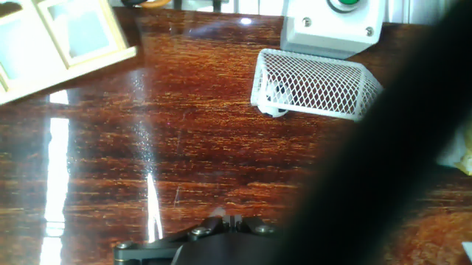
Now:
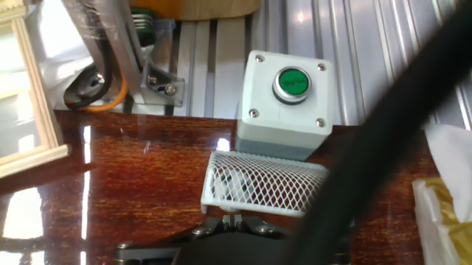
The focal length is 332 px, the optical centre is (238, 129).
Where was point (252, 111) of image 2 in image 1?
[305, 19]
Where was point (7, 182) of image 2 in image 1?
[83, 77]
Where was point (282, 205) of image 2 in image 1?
[325, 108]
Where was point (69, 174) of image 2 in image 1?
[136, 69]
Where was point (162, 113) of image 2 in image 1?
[211, 10]
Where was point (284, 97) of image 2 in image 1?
[337, 6]
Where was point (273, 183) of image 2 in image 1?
[319, 88]
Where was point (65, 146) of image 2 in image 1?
[133, 48]
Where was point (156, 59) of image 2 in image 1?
out of view
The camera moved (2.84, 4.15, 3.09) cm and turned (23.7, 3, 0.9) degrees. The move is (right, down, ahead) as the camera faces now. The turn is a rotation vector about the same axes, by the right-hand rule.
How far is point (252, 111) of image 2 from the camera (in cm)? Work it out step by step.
Match in image 1: (305, 19)
Lens distortion: small
With the camera's turn undone = (305, 19) rotated by (-23.7, -3, -0.9) degrees = (284, 160)
Disparity in y = 160 − 111 = 49 px
Pixels from centre = 160 − 129 = 31 px
Depth = (focal length × move down − pixels from centre × move ahead) ÷ disparity = (332 × 4.15 − 31 × 3.09) ÷ 49 = (1377.8 − 95.79) ÷ 49 = 1282.01 ÷ 49 = 26.2 cm
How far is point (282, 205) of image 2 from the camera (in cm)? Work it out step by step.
Match in image 1: (325, 108)
Lens distortion: small
With the camera's turn undone = (325, 108) rotated by (-23.7, -3, -0.9) degrees = (312, 248)
Disparity in y = 248 − 205 = 43 px
Pixels from centre = 248 − 129 = 119 px
Depth = (focal length × move down − pixels from centre × move ahead) ÷ disparity = (332 × 4.15 − 119 × 3.09) ÷ 43 = (1377.8 − 367.71) ÷ 43 = 1010.09 ÷ 43 = 23.5 cm
